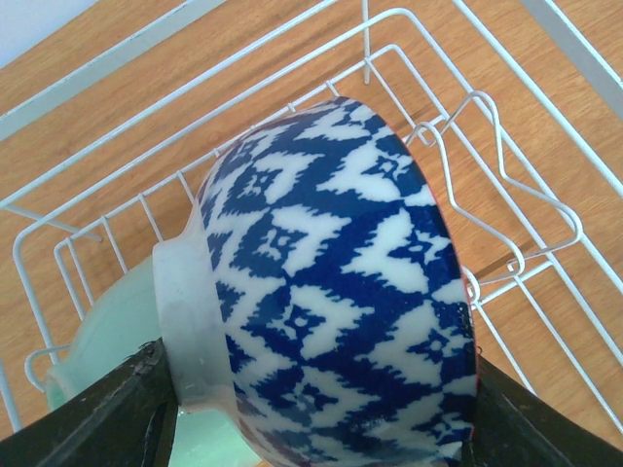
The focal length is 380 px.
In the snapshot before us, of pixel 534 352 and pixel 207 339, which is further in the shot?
pixel 534 352

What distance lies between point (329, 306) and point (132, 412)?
0.134 feet

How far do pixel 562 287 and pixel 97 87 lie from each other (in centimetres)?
37.2

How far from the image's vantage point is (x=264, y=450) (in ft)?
0.289

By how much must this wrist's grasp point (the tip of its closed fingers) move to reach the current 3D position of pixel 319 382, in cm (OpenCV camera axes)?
(0.2, -0.4, -2.2)

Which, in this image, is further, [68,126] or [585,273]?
[68,126]

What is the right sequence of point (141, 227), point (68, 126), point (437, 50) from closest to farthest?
point (437, 50)
point (141, 227)
point (68, 126)

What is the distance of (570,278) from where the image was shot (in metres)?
0.232

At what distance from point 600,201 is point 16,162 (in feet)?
1.416

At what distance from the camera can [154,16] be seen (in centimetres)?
31.7

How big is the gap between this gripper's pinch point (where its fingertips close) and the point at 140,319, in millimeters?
94

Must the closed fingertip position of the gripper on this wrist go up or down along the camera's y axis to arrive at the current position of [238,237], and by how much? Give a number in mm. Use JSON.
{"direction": "up", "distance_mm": 32}

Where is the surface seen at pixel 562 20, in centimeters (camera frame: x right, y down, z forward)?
(9.8, -8.1, 14.6)

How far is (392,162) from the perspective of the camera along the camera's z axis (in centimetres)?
7.9

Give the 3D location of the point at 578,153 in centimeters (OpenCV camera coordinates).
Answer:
(17.6, -5.1, 24.6)

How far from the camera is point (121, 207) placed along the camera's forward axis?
26.5 cm

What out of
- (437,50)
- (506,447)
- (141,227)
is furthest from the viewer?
(141,227)

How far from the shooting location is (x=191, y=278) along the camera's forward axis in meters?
0.090

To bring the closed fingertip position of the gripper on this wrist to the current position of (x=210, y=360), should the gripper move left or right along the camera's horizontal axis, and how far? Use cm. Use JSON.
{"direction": "left", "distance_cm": 2.2}

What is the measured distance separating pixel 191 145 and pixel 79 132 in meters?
0.100

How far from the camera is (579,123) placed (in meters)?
0.249

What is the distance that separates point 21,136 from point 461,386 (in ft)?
1.234

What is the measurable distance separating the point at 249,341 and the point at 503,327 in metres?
0.207

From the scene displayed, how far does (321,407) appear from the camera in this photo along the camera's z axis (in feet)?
0.245

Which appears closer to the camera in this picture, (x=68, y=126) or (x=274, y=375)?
(x=274, y=375)

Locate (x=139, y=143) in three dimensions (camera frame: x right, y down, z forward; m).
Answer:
(-0.131, -0.068, 0.295)

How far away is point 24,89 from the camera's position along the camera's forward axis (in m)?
0.322
